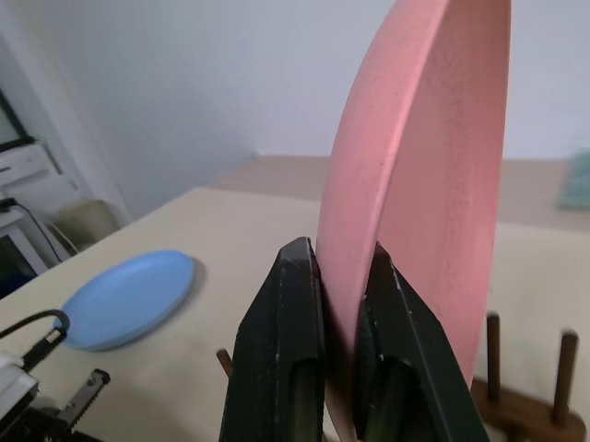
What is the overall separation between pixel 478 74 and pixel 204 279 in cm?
43.3

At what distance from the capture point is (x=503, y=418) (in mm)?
222

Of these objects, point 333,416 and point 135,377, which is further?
point 135,377

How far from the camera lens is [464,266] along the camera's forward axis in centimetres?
19.8

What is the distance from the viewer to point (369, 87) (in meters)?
0.070

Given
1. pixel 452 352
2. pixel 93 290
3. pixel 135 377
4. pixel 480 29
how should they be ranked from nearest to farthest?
1. pixel 452 352
2. pixel 480 29
3. pixel 135 377
4. pixel 93 290

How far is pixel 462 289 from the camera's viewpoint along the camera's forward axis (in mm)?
196

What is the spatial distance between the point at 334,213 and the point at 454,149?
0.127m

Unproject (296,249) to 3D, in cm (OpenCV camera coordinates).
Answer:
(0.1, 0.6, 7.8)

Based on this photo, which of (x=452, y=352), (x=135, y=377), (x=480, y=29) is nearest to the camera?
(x=452, y=352)

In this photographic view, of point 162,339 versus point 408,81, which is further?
point 162,339

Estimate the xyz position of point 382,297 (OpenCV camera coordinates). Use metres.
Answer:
(0.016, 0.014, 0.064)

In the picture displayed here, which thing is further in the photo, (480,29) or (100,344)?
(100,344)

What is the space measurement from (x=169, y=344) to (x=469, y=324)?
328 mm

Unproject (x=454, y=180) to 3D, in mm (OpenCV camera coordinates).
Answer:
(82, -20, 181)

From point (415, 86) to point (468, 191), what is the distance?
0.485 feet

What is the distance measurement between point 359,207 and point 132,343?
443 millimetres

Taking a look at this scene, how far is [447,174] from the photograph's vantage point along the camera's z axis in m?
0.174

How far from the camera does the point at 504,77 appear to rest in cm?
16.5

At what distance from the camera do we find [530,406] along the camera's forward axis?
22.1 centimetres

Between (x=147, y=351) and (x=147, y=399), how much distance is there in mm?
74

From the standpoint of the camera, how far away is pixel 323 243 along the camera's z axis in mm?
72

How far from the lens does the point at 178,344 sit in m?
0.405
